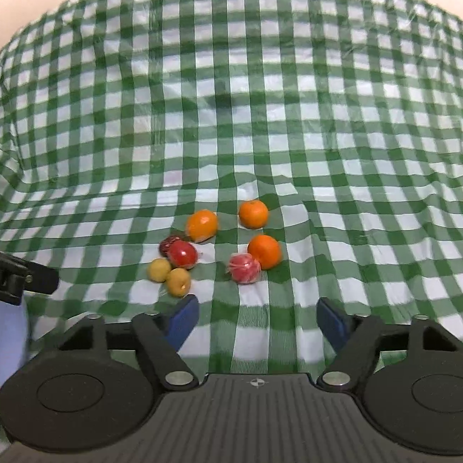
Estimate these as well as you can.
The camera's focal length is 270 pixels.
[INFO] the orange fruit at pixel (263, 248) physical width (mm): 36
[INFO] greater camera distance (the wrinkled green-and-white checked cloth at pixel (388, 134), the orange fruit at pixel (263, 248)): wrinkled green-and-white checked cloth
